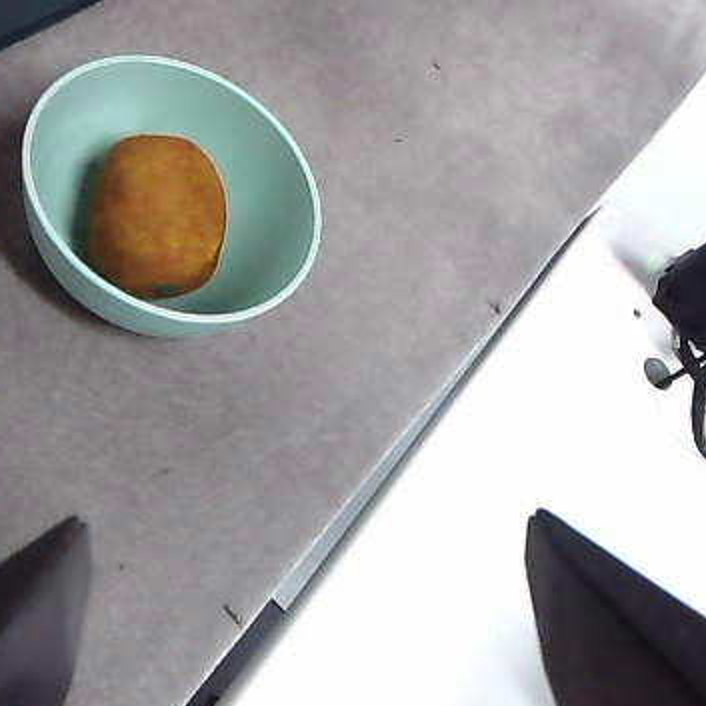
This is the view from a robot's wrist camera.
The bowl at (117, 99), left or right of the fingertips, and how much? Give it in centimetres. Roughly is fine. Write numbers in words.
Eight centimetres to the left.
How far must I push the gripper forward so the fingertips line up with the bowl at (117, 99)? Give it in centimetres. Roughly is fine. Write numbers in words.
Twenty-eight centimetres.
